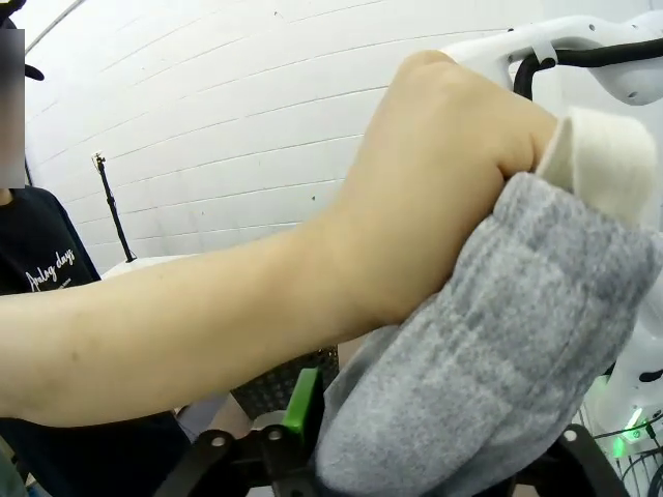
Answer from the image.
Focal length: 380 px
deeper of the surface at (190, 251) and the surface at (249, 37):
the surface at (190, 251)
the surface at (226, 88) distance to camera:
1.70 m
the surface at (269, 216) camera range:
1.87 m
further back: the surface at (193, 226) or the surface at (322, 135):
the surface at (193, 226)
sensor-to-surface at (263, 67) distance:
1.61 m
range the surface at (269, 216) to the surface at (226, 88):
0.69 m
